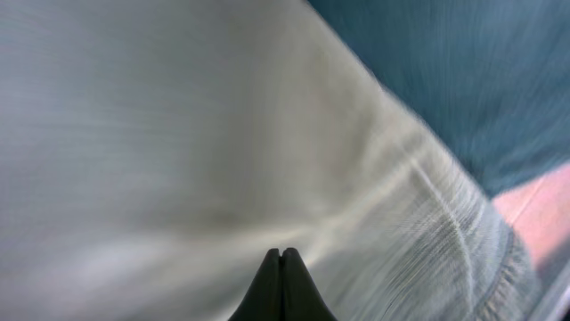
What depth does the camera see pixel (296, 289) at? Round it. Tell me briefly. 7 cm from the camera.
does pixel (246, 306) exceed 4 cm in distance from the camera Yes.
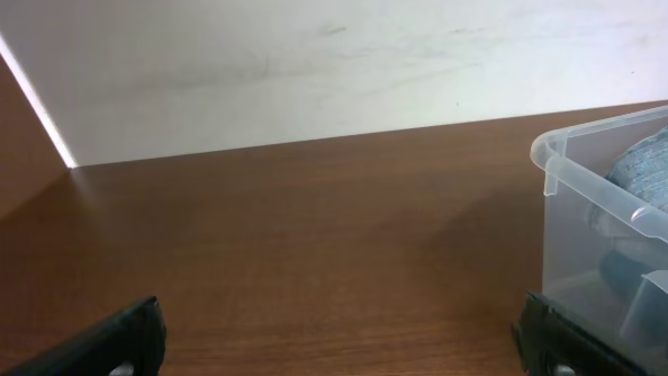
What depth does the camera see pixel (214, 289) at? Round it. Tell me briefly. 36 cm from the camera.
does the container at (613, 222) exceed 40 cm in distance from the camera No.
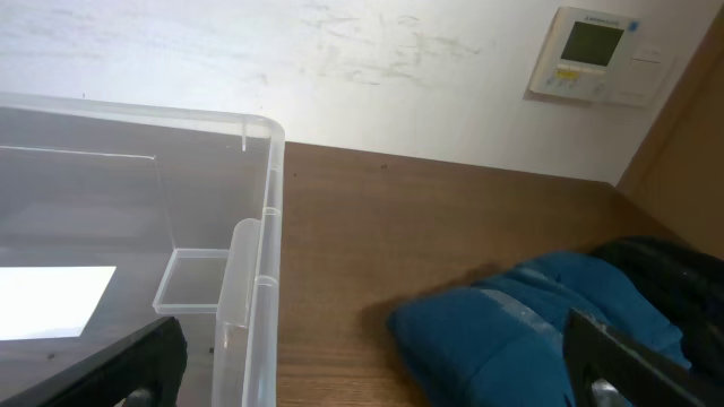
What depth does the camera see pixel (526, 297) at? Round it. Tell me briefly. 25 cm from the camera.
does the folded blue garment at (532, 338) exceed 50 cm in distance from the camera No.
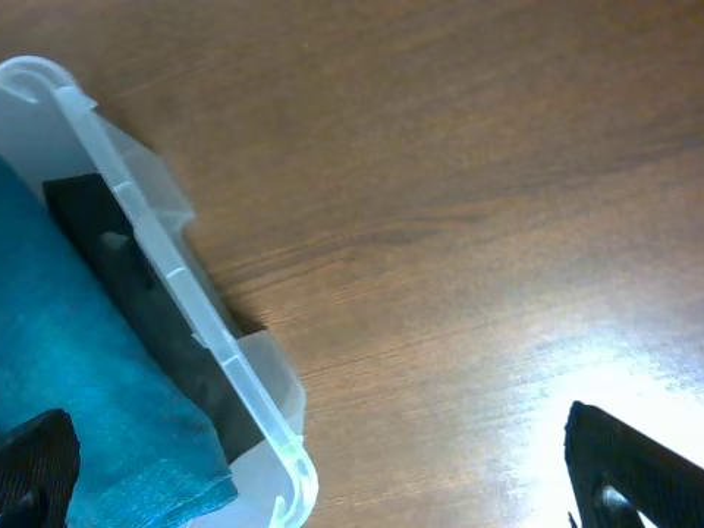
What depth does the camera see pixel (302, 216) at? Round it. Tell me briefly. 36 cm from the camera.
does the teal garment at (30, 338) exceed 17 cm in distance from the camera Yes.
